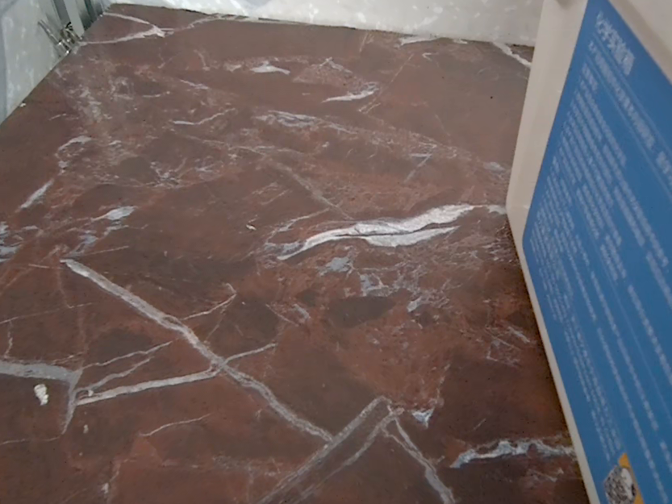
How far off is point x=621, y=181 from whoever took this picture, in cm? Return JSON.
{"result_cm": 14.2}

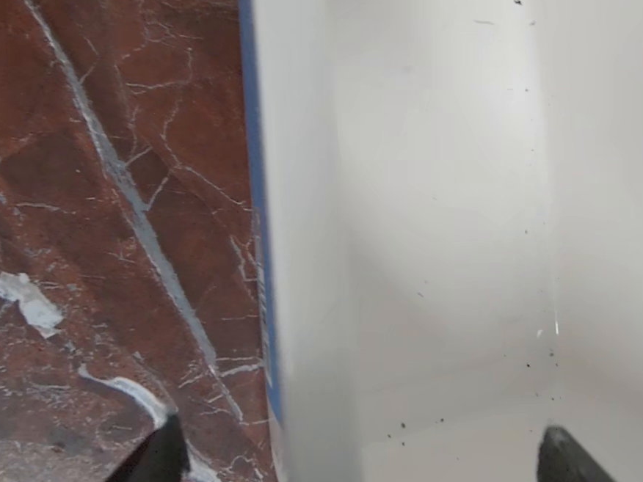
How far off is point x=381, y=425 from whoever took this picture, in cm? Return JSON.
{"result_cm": 28.3}

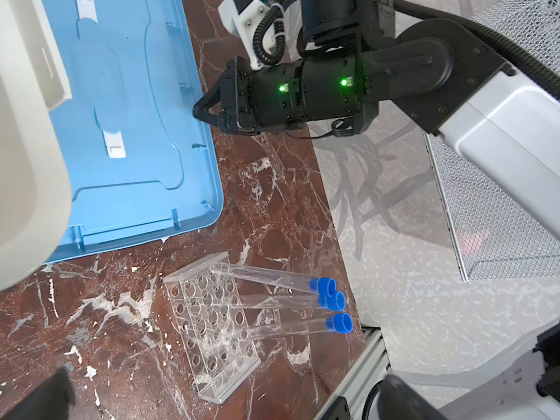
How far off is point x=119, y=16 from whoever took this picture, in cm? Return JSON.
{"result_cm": 34.2}

